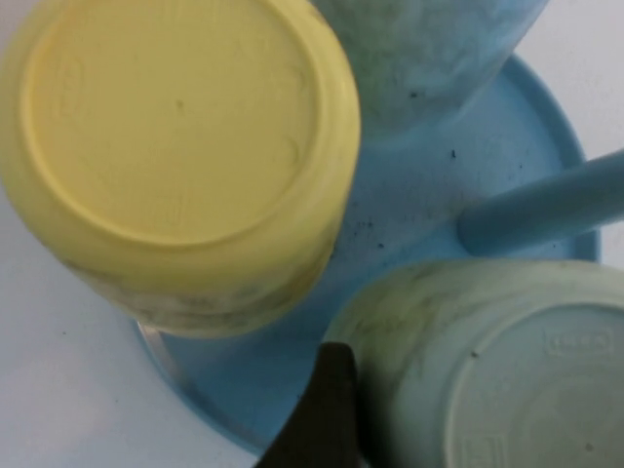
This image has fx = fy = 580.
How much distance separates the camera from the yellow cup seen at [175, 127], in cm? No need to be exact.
~9 cm.

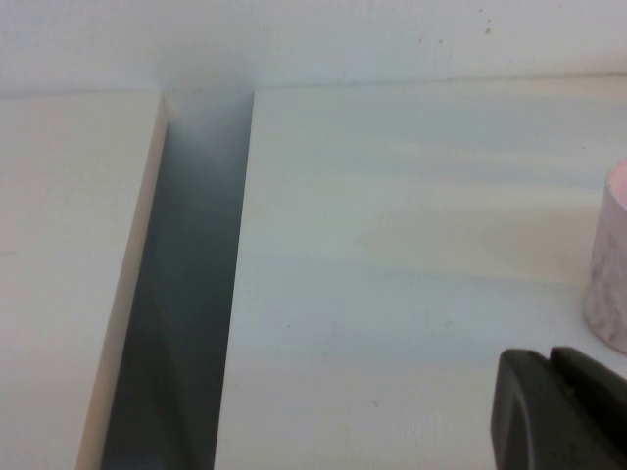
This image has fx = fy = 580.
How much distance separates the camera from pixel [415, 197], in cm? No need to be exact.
~41 cm.

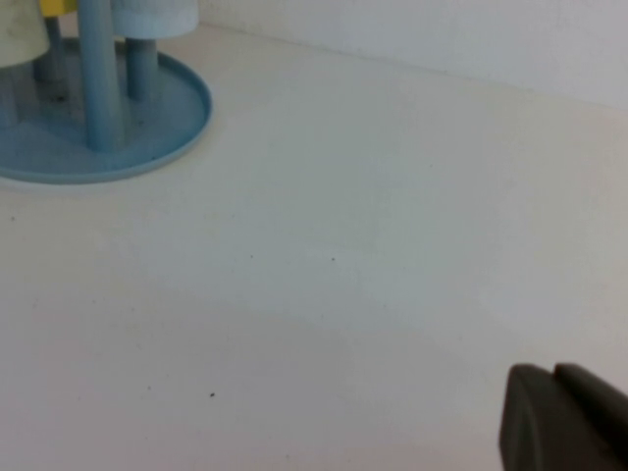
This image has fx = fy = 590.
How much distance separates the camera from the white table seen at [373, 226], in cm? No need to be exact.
~38 cm.

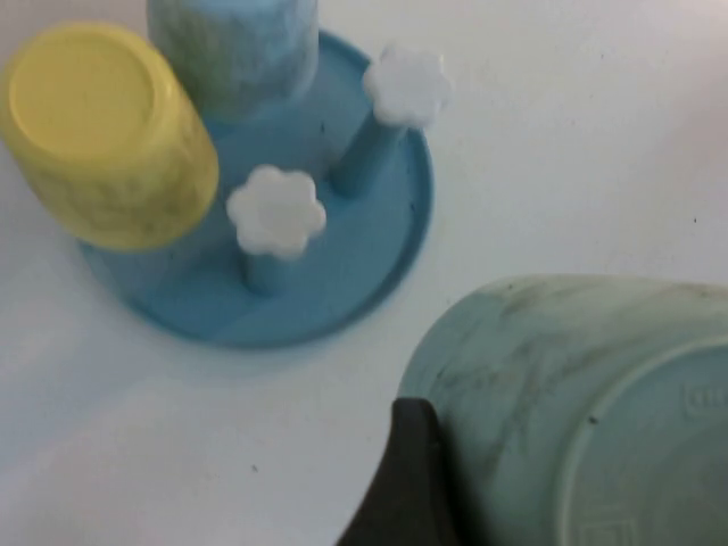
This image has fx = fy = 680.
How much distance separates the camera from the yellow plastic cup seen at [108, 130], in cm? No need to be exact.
~22 cm.

